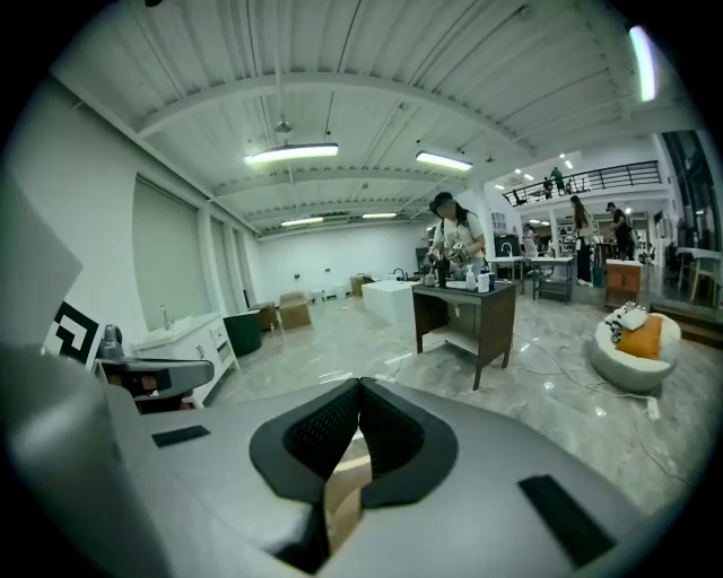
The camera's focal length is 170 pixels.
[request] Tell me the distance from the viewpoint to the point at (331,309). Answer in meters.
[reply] About 4.29 metres
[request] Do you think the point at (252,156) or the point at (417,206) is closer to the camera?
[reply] The point at (252,156)
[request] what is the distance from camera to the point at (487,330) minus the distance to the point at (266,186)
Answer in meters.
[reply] About -1.48 metres
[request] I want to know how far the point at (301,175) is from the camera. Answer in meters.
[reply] About 2.57 metres
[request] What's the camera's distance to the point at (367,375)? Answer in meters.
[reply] About 1.51 metres
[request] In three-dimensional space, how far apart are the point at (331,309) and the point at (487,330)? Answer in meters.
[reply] About 3.71 metres
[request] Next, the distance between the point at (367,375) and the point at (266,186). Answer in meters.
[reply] About 3.23 metres
